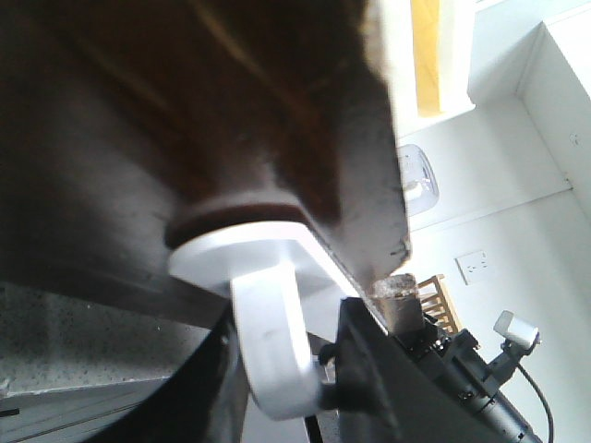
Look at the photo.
Q: what is distance of point x=390, y=186 to the camera
Options: 9.7 centimetres | 14.1 centimetres
A: 9.7 centimetres
Q: what is distance of point x=500, y=398 to the camera
Options: 420.3 centimetres | 94.2 centimetres | 44.6 centimetres | 199.0 centimetres
A: 44.6 centimetres
Q: what is distance of point x=66, y=291 to the camera
Options: 9.7 centimetres | 15.5 centimetres
A: 9.7 centimetres
Q: what is distance of point x=259, y=341 to the camera
Options: 9.2 centimetres | 14.0 centimetres
A: 9.2 centimetres
Q: what is distance of point x=445, y=358 to the camera
Options: 72.9 centimetres | 44.6 centimetres | 194.3 centimetres | 119.0 centimetres
A: 44.6 centimetres
Q: what is distance of point x=211, y=178 to the camera
Options: 7.3 centimetres | 11.4 centimetres
A: 7.3 centimetres
Q: What's the distance from my viewpoint to point x=289, y=295?
Options: 20.9 centimetres | 45.4 centimetres | 98.6 centimetres | 9.6 centimetres
A: 9.6 centimetres
Q: Let me check the distance from point x=500, y=398 to point x=445, y=358.
Options: 11.0 centimetres | 6.5 centimetres
A: 6.5 centimetres
